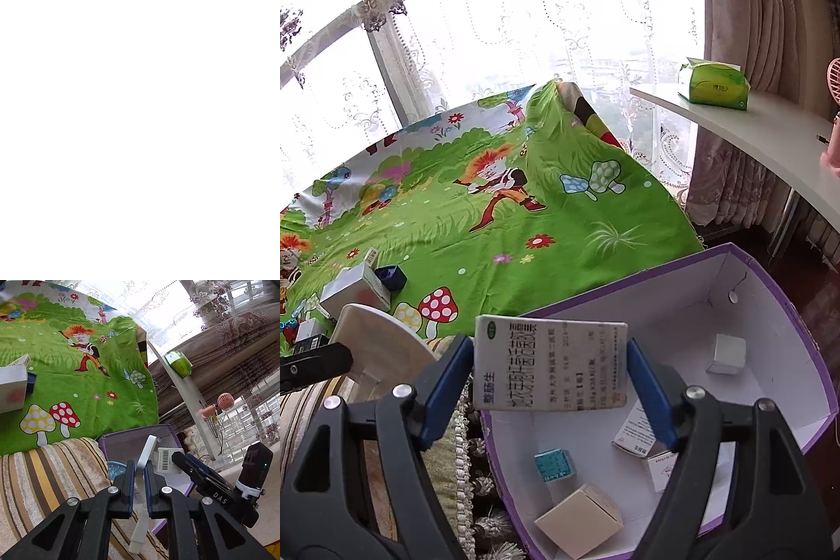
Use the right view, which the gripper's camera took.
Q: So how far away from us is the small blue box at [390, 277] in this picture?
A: 0.302m
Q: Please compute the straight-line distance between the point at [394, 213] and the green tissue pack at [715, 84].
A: 0.703m
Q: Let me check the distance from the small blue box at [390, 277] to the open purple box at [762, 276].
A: 0.457m
